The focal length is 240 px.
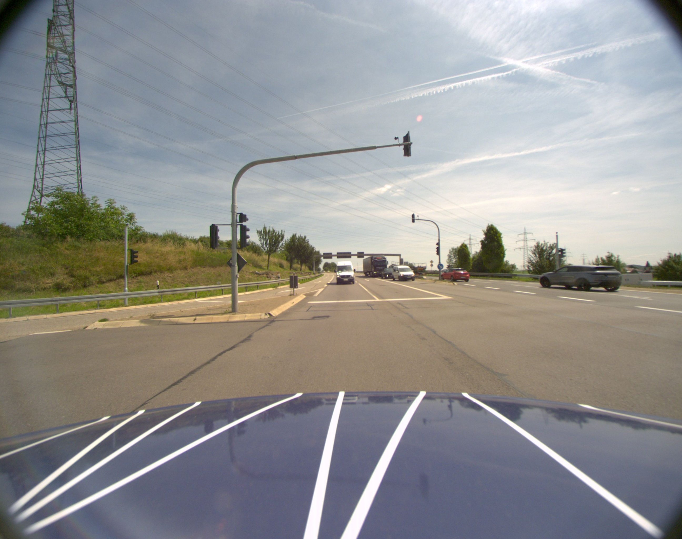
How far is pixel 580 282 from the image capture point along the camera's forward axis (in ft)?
48.7

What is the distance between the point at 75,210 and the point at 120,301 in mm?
10731

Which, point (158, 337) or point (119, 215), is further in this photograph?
point (119, 215)

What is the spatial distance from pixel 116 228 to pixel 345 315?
90.4 ft

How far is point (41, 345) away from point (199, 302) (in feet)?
32.0

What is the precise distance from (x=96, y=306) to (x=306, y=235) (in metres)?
33.9

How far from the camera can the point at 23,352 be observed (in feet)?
18.6

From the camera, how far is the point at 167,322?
25.6ft

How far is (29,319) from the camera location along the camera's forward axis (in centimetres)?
1061

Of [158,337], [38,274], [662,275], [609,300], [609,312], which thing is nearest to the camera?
[158,337]

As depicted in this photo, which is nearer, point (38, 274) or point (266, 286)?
point (38, 274)

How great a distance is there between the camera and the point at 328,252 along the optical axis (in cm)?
7972

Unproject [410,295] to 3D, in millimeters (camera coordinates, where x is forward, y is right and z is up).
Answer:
(14361, 4059, -1414)

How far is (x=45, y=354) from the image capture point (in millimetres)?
5393

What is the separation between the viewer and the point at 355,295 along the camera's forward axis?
51.9 ft

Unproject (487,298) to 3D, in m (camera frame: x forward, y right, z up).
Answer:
(12.39, 7.52, -1.33)

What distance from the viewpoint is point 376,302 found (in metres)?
12.1

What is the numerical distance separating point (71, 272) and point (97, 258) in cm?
179

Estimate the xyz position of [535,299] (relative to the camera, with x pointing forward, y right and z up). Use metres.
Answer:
(11.58, 9.36, -1.31)

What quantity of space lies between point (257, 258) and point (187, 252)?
10150mm

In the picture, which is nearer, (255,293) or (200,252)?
(255,293)

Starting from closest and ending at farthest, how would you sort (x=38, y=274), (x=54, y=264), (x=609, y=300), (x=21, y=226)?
(x=609, y=300)
(x=38, y=274)
(x=54, y=264)
(x=21, y=226)

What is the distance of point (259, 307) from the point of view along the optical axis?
33.8 ft
